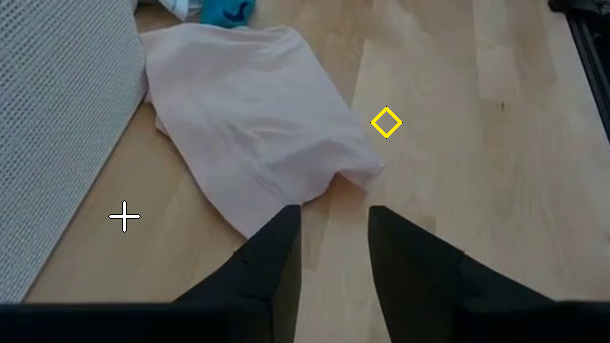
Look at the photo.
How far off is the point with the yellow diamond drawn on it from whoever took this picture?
37.4 centimeters
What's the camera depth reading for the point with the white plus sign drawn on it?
30.6 centimeters
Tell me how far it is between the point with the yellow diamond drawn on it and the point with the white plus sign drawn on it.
24.7 centimeters
